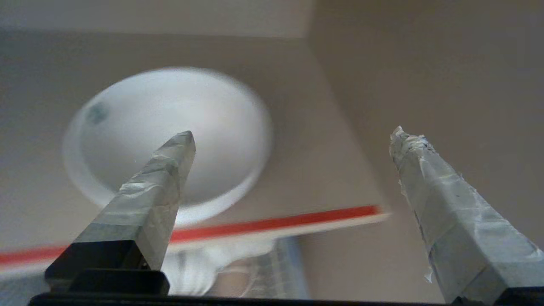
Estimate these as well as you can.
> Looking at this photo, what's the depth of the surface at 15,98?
~0.256 m.
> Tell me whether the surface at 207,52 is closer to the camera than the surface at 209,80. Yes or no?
No.
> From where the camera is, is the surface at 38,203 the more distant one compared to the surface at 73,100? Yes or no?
No.
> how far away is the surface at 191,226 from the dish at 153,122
~0.093 m.
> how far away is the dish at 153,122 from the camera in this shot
~0.226 m.
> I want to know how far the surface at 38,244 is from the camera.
~0.178 m.
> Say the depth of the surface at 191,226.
~0.201 m.
